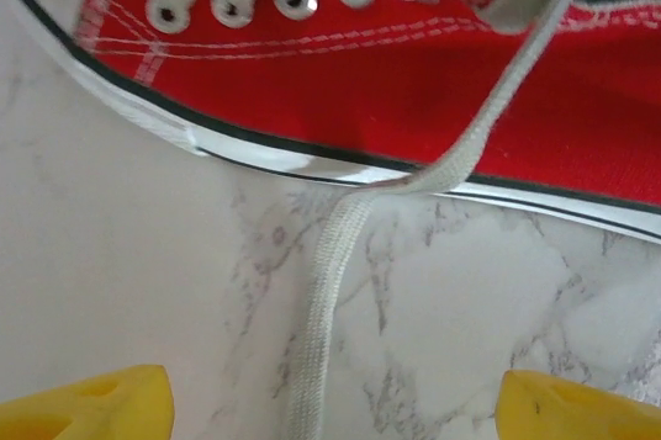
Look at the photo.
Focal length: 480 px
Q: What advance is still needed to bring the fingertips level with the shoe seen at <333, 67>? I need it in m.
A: 0.052 m
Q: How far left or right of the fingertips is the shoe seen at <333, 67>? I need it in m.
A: left 0.001 m
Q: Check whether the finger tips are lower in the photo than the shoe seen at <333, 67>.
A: yes
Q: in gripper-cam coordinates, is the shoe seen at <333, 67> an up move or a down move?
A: up
